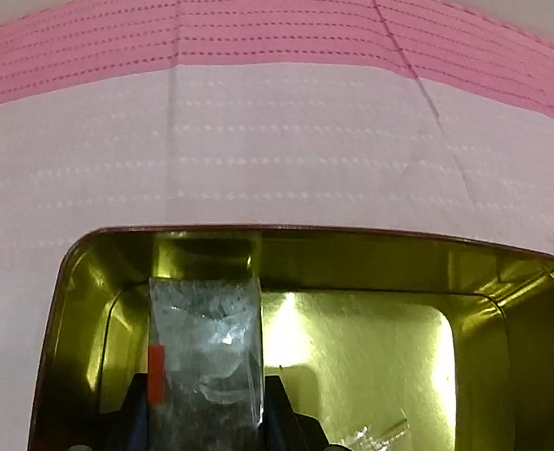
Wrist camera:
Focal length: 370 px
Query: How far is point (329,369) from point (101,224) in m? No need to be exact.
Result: 0.11 m
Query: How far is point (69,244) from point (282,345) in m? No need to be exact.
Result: 0.10 m
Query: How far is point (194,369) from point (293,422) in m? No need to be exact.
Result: 0.03 m
